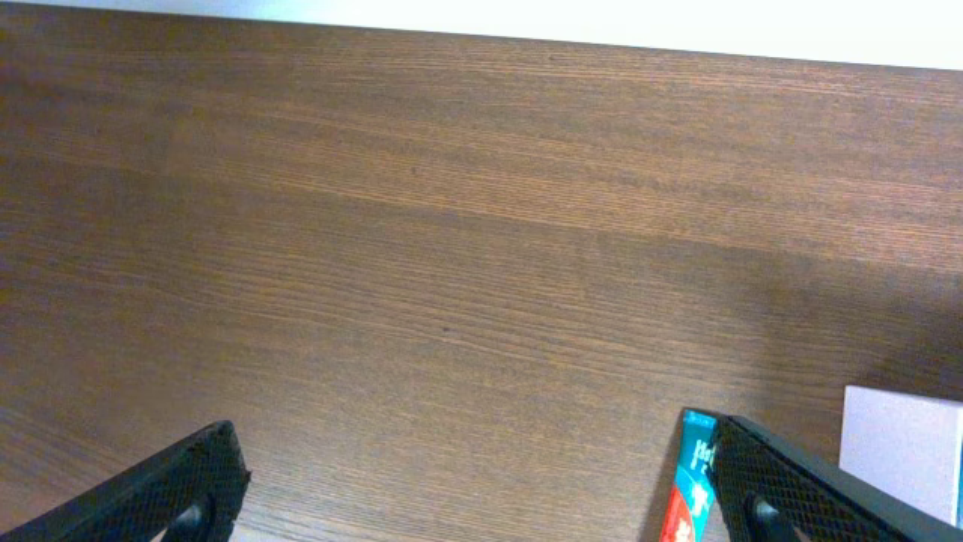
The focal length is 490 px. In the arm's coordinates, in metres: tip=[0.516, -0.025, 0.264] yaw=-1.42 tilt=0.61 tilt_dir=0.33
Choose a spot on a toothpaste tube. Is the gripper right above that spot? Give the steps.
Toothpaste tube: pixel (694, 496)
Going straight down, the gripper lands at: (524, 370)
Error right in the picture ≈ 0.113 m
Error up in the picture ≈ -0.080 m
Picture right, in the arm's axes = (cos(yaw), sin(yaw)) = (cos(-1.42), sin(-1.42)) = (0.150, -0.989)
Picture up, in the arm's axes = (-sin(yaw), cos(yaw)) = (0.989, 0.150)
Move = error right × picture right + error up × picture up = 0.113 × (0.150, -0.989) + (-0.080) × (0.989, 0.150) = (-0.062, -0.124) m
New position = tip + move = (0.516, -0.025) + (-0.062, -0.124) = (0.454, -0.149) m
Length of the move = √((-0.062)² + (-0.124)²) = 0.139 m
Lined up (within 0.02 m)? 0.139 ≥ 0.02, so no
